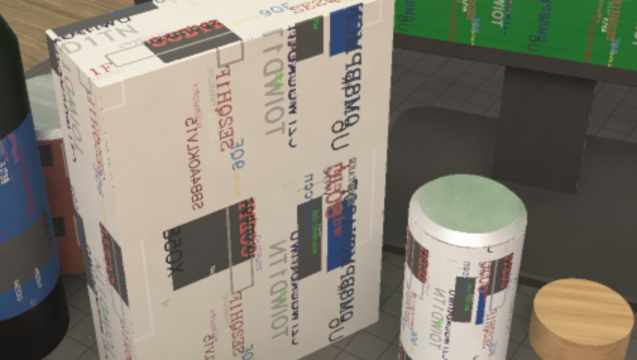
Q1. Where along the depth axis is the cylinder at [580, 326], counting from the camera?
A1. 55.5 centimetres

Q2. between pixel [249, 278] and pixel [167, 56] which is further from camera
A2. pixel [249, 278]

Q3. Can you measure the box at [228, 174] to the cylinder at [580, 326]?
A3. 22.3 centimetres

